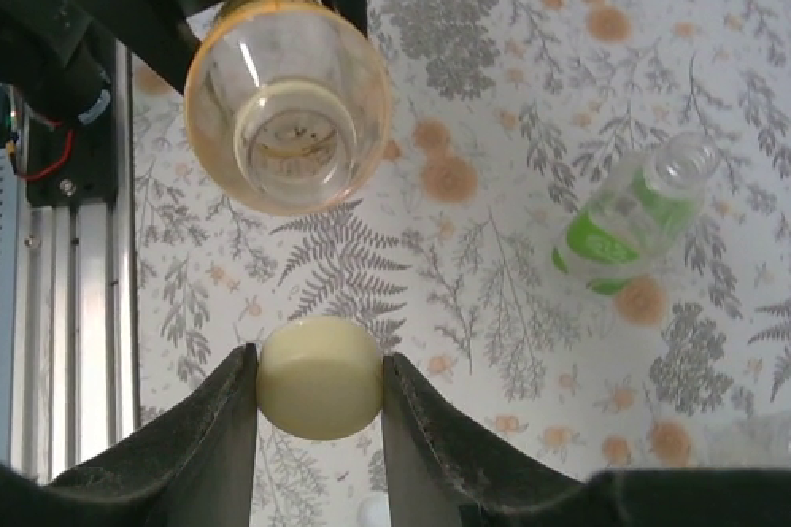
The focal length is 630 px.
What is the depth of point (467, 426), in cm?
9.8
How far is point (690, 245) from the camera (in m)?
0.488
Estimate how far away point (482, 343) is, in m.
0.462
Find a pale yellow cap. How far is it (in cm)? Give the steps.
Position in the image: (318, 378)
Edge pixels: (319, 316), (319, 440)
Size in pixels = 440 − 316 = 124 px
Physical size ≈ 3.0 cm
Depth = focal length × physical size / size in pixels = 630 × 3.0 / 124 = 15.2 cm
